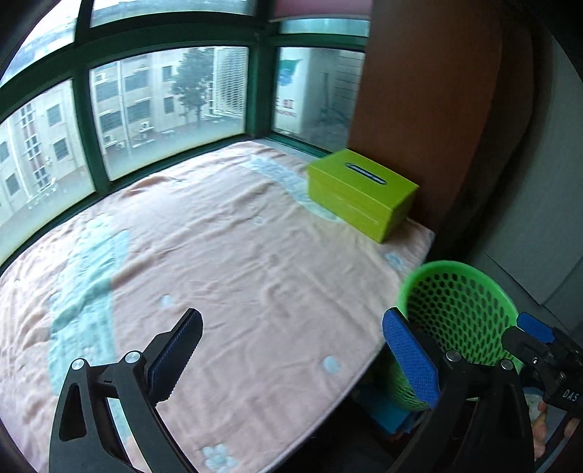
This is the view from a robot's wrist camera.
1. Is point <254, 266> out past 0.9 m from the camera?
No.
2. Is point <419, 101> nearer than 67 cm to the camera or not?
Yes.
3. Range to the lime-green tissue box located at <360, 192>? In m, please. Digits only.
0.388
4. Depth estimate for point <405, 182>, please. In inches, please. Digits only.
16.3
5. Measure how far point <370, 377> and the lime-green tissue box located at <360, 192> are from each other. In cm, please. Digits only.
38.9
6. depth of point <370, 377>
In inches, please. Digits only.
16.1
